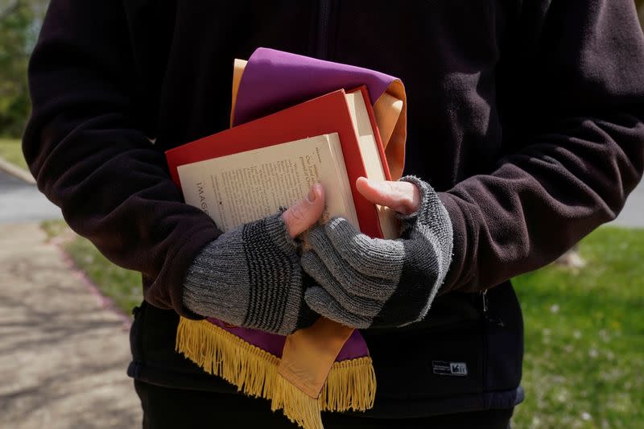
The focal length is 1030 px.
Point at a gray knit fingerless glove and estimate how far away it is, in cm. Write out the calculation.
Position in the image: (381, 266)
Endpoints: (307, 300), (452, 234)
Span in the image = √((452 - 307)² + (300 - 234)²) = 159 px
True span ≈ 16.1 cm
Distance from the camera = focal length · true span / span in the image = 1030 · 16.1 / 159 = 104.3 cm
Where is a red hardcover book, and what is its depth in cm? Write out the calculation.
Position in the image: (304, 128)
Endpoints: (167, 150), (383, 154)
Span in the image = √((383 - 167)² + (154 - 150)²) = 216 px
True span ≈ 22.6 cm
Distance from the camera = focal length · true span / span in the image = 1030 · 22.6 / 216 = 107.8 cm
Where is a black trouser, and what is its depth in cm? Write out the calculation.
Position in the image: (263, 418)
Endpoints: (141, 402), (508, 425)
Span in the image = √((508 - 141)² + (425 - 402)²) = 368 px
True span ≈ 44.7 cm
Distance from the camera = focal length · true span / span in the image = 1030 · 44.7 / 368 = 125.1 cm
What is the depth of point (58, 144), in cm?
119.2
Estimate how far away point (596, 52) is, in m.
1.21
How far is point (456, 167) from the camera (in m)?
1.21
